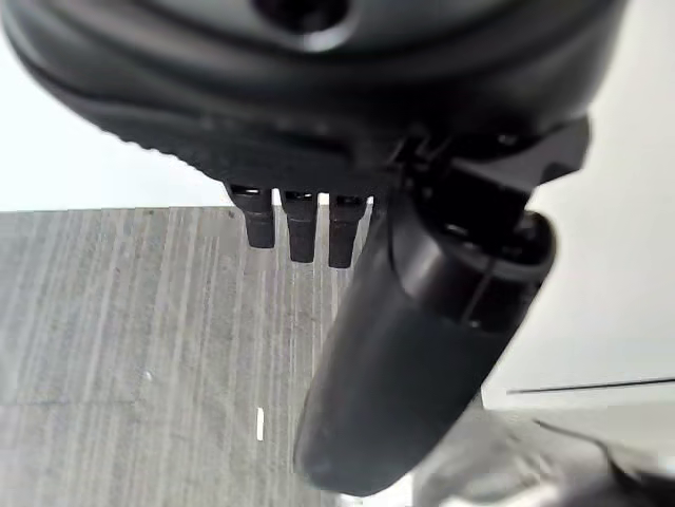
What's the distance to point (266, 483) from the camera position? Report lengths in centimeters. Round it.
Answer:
60 cm, roughly.
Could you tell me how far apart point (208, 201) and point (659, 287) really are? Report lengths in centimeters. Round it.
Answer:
Around 82 cm, point to point.
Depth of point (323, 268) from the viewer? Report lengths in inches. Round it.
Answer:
It's roughly 29 in from the lens.
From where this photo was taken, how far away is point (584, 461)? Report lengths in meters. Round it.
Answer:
Around 0.09 m.
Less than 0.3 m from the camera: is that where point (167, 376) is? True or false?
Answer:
False
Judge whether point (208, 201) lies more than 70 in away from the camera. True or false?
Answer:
False
